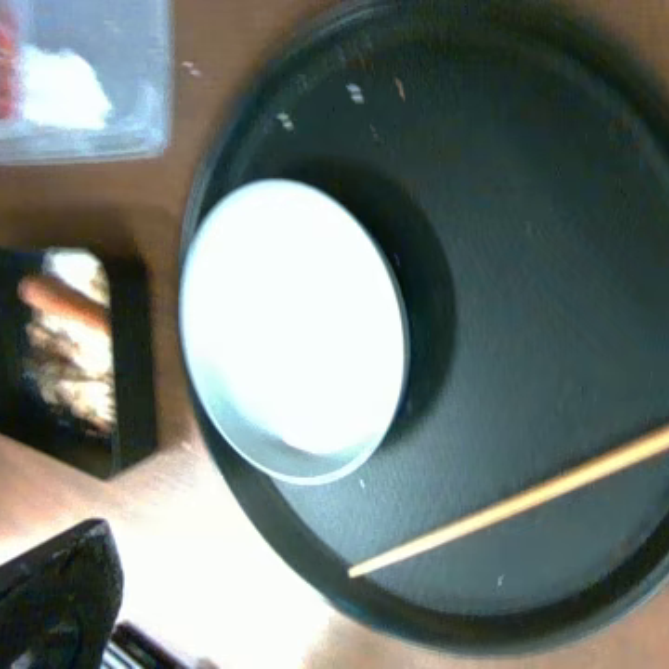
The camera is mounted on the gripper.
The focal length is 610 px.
Operator: What 3D move, in the hand's own frame, puts the fingertips on the round black tray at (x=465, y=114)?
Robot: right: 34 mm, up: 45 mm, forward: 256 mm
